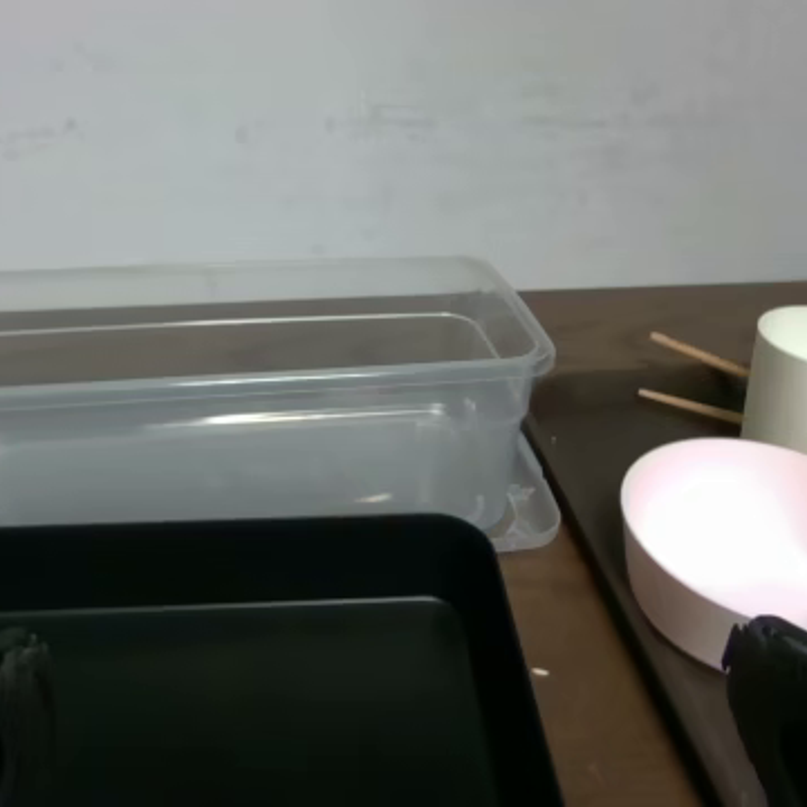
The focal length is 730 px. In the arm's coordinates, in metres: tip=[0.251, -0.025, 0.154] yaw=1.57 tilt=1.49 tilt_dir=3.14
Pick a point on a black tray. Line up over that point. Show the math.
Black tray: pixel (292, 671)
Spot straight below the gripper: below the image
Error right in the image ≈ -0.030 m
Error up in the image ≈ 0.131 m
Image right, in the arm's axes = (cos(yaw), sin(yaw)) = (cos(1.57), sin(1.57)) = (0.001, 1.000)
Image up, in the arm's axes = (-sin(yaw), cos(yaw)) = (-1.000, 0.001)
Move = error right · image right + error up · image up = -0.030 · (0.001, 1.000) + 0.131 · (-1.000, 0.001) = (-0.131, -0.030) m
Goal = tip + move = (0.251, -0.025) + (-0.131, -0.030) = (0.120, -0.055) m
Distance to move = √((-0.131)² + (-0.030)²) = 0.134 m
Lined up already (within 0.02 m)? 0.134 ≥ 0.02, so no
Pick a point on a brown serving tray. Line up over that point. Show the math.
Brown serving tray: pixel (595, 427)
Spot straight below the gripper: below the image
Error right in the image ≈ 0.134 m
Error up in the image ≈ 0.311 m
Image right, in the arm's axes = (cos(yaw), sin(yaw)) = (cos(1.57), sin(1.57)) = (0.001, 1.000)
Image up, in the arm's axes = (-sin(yaw), cos(yaw)) = (-1.000, 0.001)
Move = error right · image right + error up · image up = 0.134 · (0.001, 1.000) + 0.311 · (-1.000, 0.001) = (-0.311, 0.134) m
Goal = tip + move = (0.251, -0.025) + (-0.311, 0.134) = (-0.060, 0.109) m
Distance to move = √((-0.311)² + 0.134²) = 0.339 m
Lined up already (within 0.02 m)? 0.339 ≥ 0.02, so no
